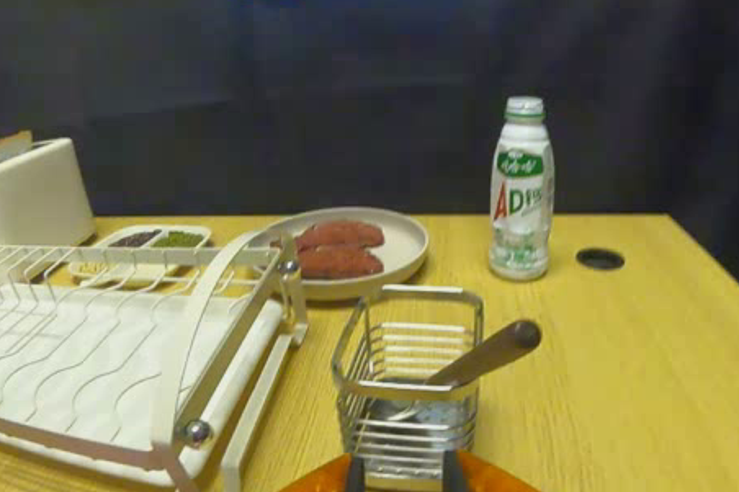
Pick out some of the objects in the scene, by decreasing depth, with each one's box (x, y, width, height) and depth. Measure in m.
brown sausage: [296, 219, 88, 33]; 0.611 m
brown sausage: [298, 245, 85, 35]; 0.540 m
white bottle: [489, 96, 67, 184]; 0.480 m
brown-handled utensil: [425, 319, 116, 68]; 0.175 m

